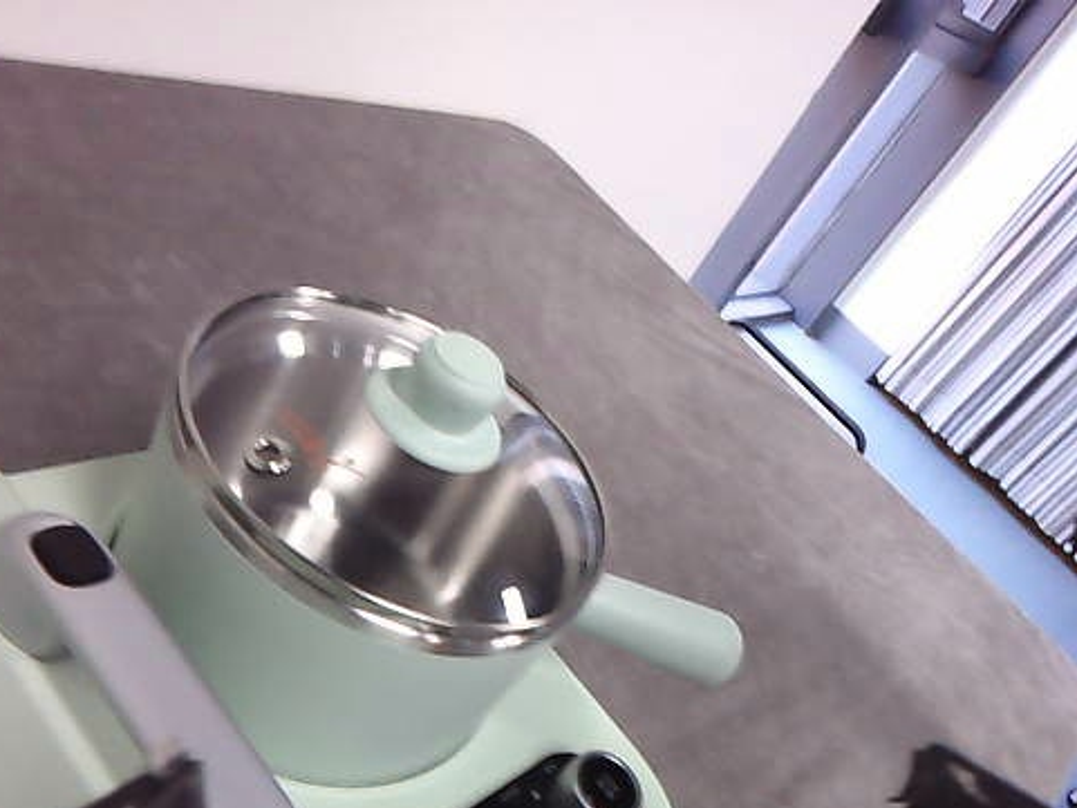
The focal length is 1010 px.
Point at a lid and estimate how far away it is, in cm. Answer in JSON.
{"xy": [390, 475], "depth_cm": 32.8}
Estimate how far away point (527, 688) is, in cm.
43.1
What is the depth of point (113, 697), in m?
0.256
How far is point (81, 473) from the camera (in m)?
0.383
